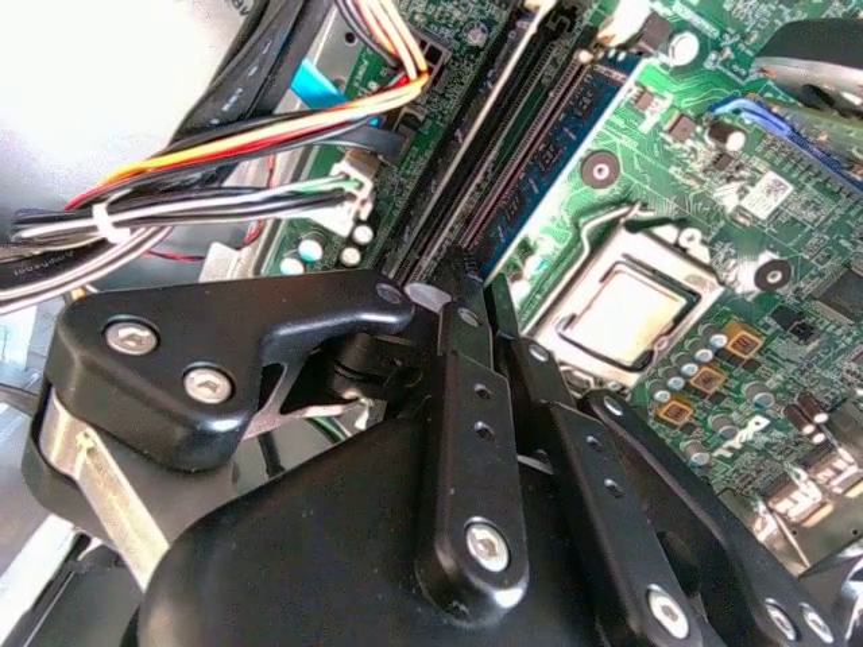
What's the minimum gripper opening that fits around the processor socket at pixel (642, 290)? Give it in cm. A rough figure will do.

Around 6 centimeters

